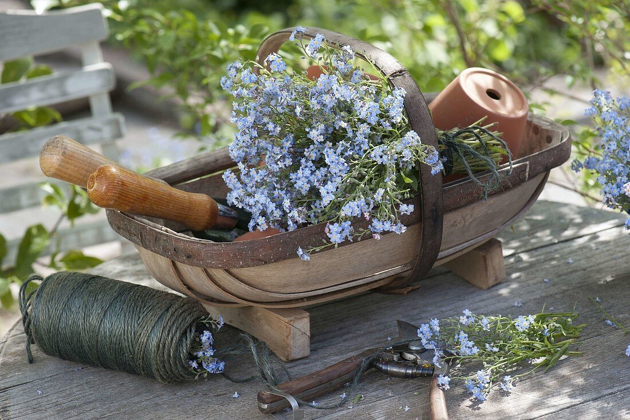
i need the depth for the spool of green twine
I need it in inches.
about 33.9 in
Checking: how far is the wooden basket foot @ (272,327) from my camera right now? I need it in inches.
about 35.3 in
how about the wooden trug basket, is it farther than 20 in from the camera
yep
